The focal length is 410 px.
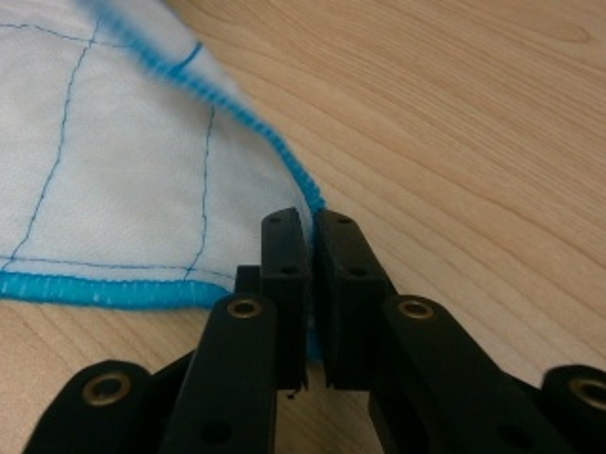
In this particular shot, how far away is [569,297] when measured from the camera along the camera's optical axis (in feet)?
0.406

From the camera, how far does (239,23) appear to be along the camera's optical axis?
6.13 inches

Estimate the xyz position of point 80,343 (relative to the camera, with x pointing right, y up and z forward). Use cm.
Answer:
(-5.6, -3.0, 9.9)

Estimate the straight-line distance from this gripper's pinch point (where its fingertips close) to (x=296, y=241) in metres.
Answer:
0.026

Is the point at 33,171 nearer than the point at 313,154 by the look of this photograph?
Yes

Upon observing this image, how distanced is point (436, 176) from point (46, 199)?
115mm

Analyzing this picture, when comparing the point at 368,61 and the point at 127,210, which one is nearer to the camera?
the point at 127,210

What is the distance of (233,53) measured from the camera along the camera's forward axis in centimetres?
14.9

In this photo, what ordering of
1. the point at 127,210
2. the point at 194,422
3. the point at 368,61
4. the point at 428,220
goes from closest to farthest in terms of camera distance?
the point at 194,422 < the point at 127,210 < the point at 428,220 < the point at 368,61

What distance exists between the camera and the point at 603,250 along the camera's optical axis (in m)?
0.132

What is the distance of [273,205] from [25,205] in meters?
0.064

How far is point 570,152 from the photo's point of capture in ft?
0.485

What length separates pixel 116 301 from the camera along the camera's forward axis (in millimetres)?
104

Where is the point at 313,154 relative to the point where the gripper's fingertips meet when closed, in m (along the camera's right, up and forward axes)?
(0.005, 0.032, 0.021)

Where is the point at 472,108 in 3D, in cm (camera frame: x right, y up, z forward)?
(5.9, 4.2, 15.1)

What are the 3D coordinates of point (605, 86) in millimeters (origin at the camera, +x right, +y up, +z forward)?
(112, 53, 164)

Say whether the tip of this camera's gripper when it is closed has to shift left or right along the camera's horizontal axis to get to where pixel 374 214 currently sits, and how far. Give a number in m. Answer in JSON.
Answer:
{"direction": "right", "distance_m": 0.023}

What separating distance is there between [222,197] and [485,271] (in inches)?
3.08

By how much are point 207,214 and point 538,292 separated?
96mm

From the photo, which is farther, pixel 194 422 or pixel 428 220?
pixel 428 220

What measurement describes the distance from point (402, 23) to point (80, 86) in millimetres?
123

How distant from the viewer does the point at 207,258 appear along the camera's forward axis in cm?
9.8

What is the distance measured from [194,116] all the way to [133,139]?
0.025m

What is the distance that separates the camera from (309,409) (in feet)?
0.329

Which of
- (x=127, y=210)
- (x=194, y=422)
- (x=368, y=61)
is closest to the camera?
(x=194, y=422)

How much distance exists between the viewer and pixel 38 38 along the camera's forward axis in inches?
5.50

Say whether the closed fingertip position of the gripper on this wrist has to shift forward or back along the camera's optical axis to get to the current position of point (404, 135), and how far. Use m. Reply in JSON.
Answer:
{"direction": "forward", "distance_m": 0.029}
